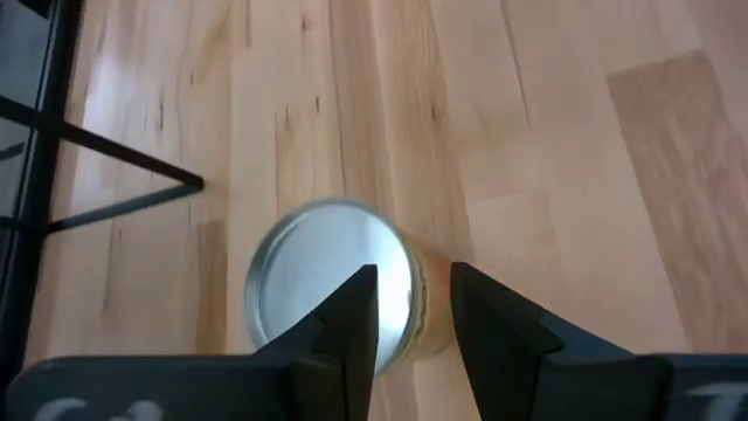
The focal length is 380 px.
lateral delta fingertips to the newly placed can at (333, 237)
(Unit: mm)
Around 26 millimeters left.

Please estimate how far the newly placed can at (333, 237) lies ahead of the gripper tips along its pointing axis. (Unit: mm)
31 millimeters.

